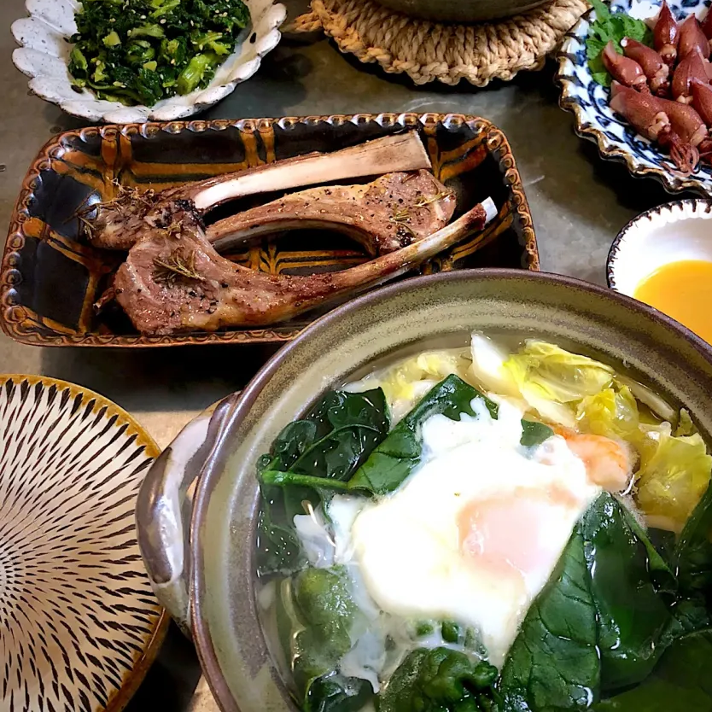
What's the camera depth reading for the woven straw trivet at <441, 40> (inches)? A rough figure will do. Roughly 22 inches
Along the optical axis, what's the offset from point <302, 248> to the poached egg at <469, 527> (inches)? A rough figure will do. Roughly -6 inches
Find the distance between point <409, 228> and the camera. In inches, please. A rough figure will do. Roughly 19 inches
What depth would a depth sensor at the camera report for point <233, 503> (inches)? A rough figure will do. Roughly 14 inches
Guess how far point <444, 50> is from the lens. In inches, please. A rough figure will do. Roughly 22 inches
